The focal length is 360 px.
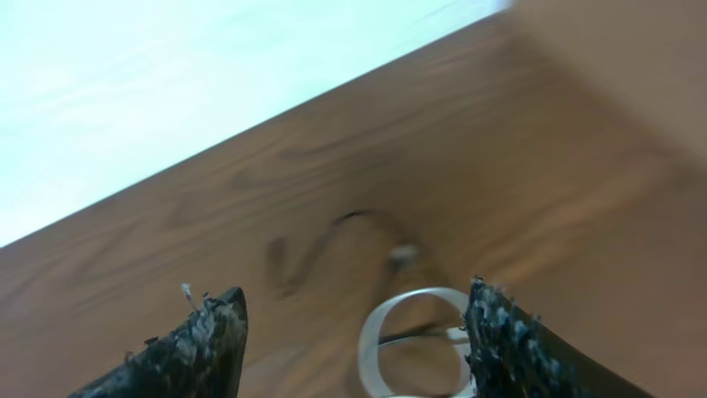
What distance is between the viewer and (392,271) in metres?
0.383

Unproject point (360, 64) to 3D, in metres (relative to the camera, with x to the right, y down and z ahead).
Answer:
(0.016, -0.196, 0.528)

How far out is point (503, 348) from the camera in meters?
0.079

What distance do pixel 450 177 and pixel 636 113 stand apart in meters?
0.236

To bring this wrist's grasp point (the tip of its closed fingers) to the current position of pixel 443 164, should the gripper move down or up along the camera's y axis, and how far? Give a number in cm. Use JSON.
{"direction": "up", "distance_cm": 7.5}

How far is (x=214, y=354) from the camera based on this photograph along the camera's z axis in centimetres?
7.8

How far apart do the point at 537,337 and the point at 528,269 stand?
33.0 centimetres

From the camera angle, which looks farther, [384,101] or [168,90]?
[384,101]

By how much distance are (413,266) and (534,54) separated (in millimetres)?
357

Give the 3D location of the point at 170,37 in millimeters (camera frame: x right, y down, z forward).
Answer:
(-195, -174, 387)

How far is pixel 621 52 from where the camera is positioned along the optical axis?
410 mm

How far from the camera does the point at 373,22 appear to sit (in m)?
0.486

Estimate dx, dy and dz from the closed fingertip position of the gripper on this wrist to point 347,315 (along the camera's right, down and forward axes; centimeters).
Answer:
(-0.3, 8.6, 27.3)

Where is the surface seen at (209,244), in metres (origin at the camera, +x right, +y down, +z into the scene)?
(-0.173, 0.058, 0.441)

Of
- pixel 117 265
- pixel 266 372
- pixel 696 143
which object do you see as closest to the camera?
pixel 266 372

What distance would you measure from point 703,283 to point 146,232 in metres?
0.607

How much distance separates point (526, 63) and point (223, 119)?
1.402 feet

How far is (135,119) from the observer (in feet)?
1.427

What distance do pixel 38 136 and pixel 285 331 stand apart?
13.81 inches

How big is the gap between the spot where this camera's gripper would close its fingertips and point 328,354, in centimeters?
28.5

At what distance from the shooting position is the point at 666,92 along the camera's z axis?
0.385 metres

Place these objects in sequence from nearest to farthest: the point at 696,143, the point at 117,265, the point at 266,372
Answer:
1. the point at 266,372
2. the point at 696,143
3. the point at 117,265

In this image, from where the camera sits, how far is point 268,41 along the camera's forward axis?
0.441 meters

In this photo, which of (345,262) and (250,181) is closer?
(345,262)

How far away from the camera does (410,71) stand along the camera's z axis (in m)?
0.529

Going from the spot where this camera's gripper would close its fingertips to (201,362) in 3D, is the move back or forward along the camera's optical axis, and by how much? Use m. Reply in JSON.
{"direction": "back", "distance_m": 0.023}

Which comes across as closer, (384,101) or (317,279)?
(317,279)
